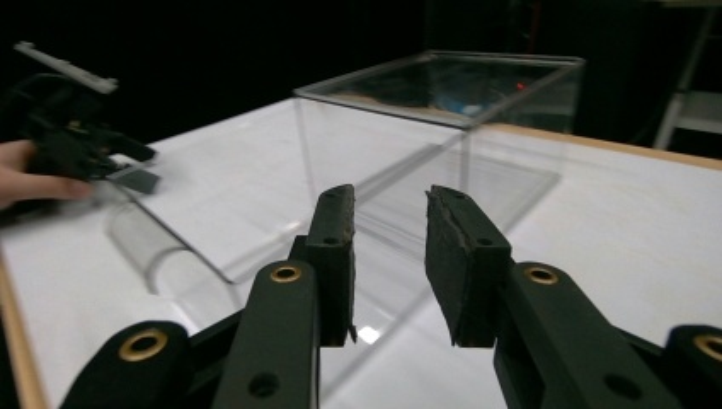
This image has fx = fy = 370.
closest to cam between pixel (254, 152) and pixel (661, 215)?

pixel (661, 215)

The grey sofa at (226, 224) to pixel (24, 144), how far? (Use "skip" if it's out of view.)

skip

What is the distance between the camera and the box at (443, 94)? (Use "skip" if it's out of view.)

36.9cm

